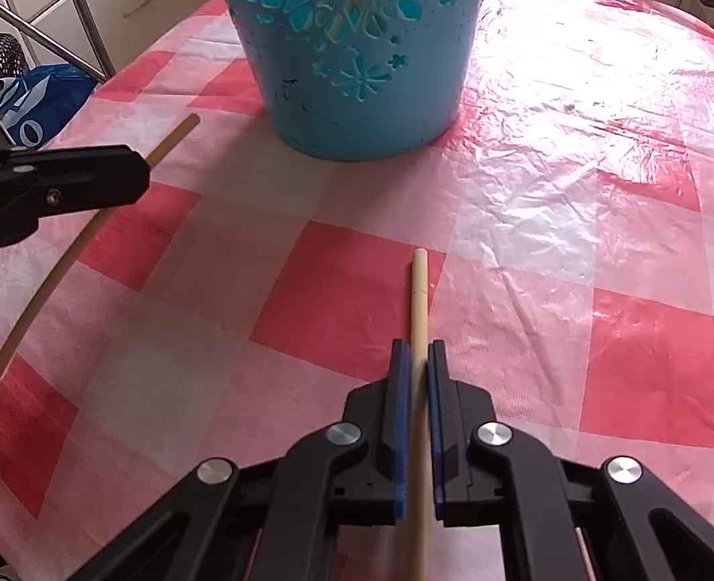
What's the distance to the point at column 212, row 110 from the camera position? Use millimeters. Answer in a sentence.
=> The point at column 212, row 110 is at a depth of 208 mm.
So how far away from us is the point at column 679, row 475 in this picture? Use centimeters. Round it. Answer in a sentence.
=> The point at column 679, row 475 is at a depth of 9 cm.
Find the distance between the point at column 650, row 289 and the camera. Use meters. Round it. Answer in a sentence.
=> The distance from the camera to the point at column 650, row 289 is 0.13 m.
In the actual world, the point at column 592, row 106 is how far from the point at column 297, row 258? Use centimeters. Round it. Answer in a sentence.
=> distance from the point at column 592, row 106 to the point at column 297, row 258 is roughly 17 cm
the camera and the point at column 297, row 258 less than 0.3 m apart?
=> yes
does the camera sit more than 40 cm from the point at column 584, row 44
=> no
